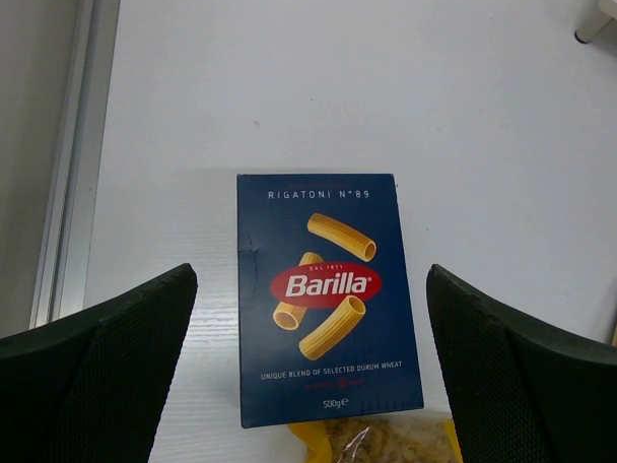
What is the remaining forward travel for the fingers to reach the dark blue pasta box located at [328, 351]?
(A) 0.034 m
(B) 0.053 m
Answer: A
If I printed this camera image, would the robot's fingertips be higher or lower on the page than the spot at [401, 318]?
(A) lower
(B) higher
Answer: B
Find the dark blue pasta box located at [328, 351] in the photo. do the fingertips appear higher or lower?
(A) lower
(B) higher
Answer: B
